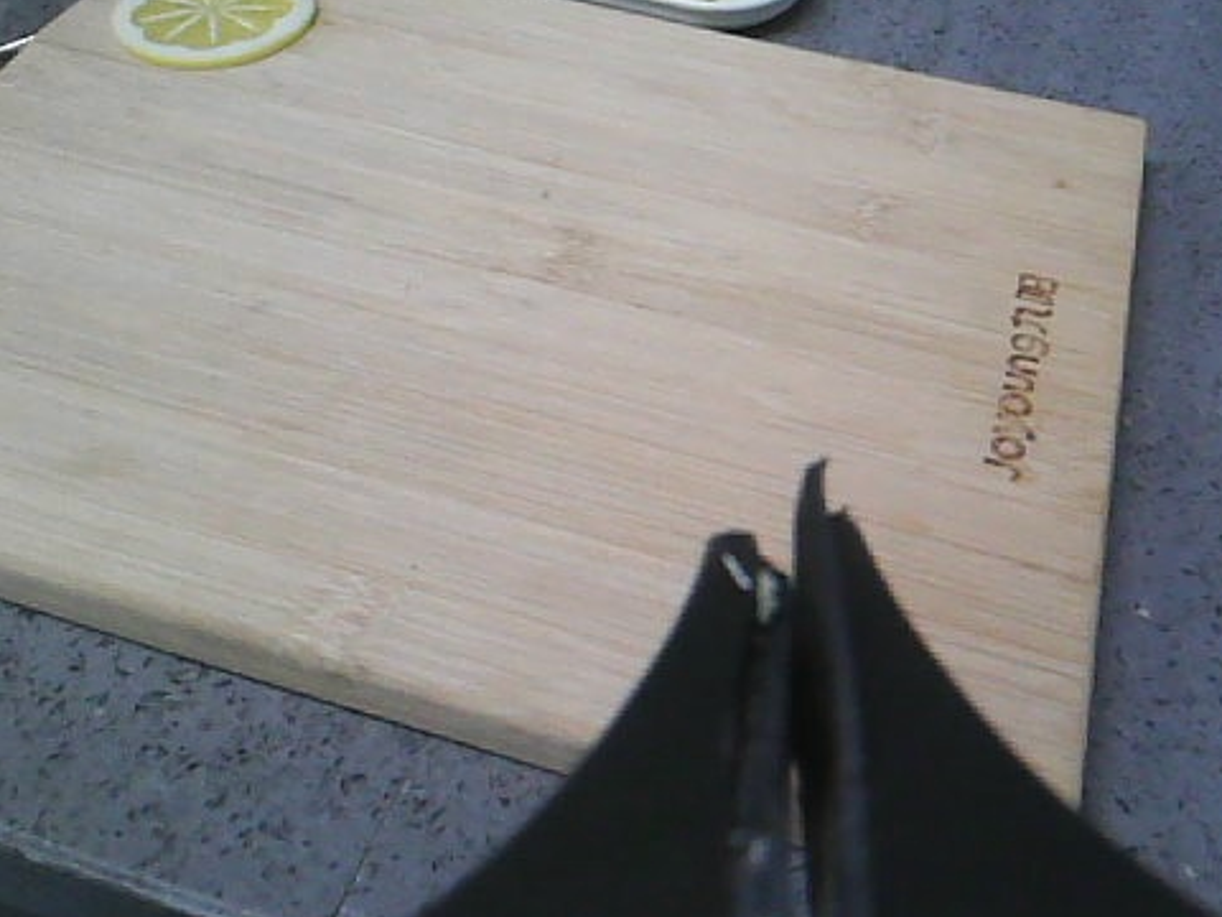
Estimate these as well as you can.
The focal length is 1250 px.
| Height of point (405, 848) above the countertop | 0.000 m |
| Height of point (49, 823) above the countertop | 0.000 m |
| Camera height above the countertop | 0.236 m |
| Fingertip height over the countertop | 0.134 m |
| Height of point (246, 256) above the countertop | 0.017 m |
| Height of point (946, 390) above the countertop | 0.017 m |
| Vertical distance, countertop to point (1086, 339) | 0.017 m |
